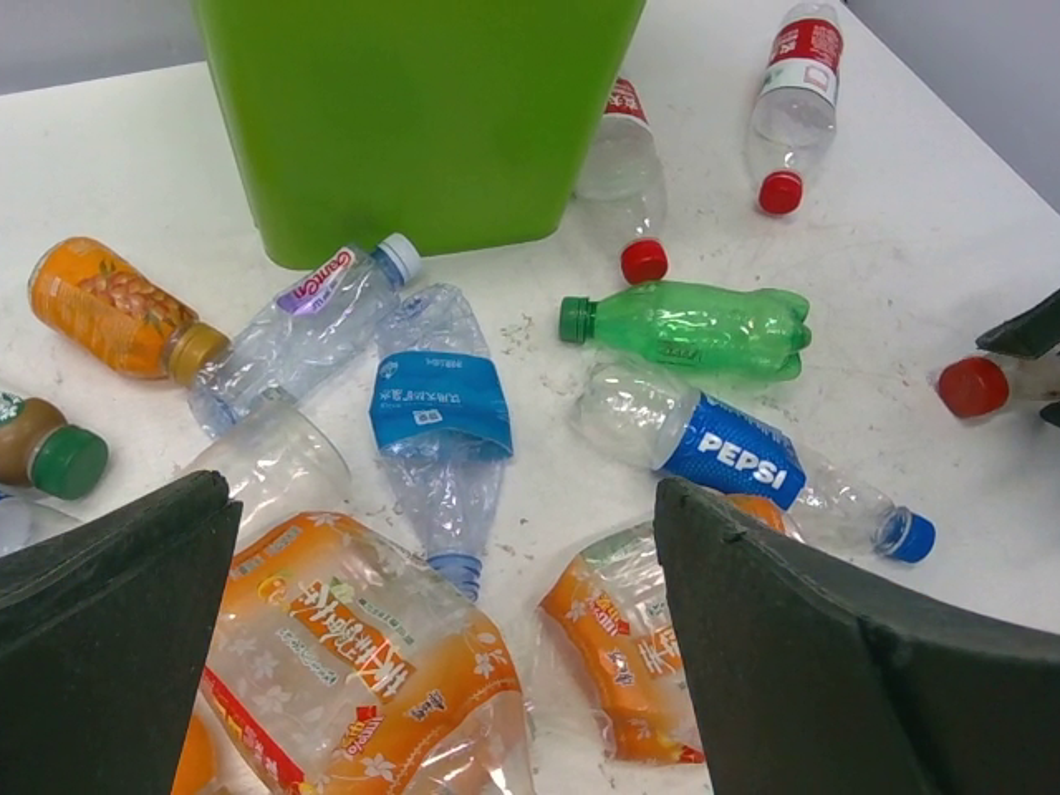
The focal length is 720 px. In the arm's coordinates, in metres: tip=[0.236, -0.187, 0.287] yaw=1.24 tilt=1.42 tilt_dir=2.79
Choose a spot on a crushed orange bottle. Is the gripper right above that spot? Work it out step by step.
Crushed orange bottle: pixel (348, 664)
Where the gripper would land: (405, 656)
Error right in the picture ≈ -0.023 m
Error up in the picture ≈ -0.005 m
Picture right, in the arm's axes = (cos(yaw), sin(yaw)) = (cos(1.24), sin(1.24)) = (0.325, 0.946)
Picture up, in the arm's axes = (-sin(yaw), cos(yaw)) = (-0.946, 0.325)
Move = error right × picture right + error up × picture up = -0.023 × (0.325, 0.946) + (-0.005) × (-0.946, 0.325) = (-0.003, -0.023) m
Goal = tip + move = (0.236, -0.187) + (-0.003, -0.023) = (0.233, -0.210) m
Length of the move = √((-0.003)² + (-0.023)²) = 0.023 m
Lined up (within 0.02 m)? 0.023 ≥ 0.02, so no
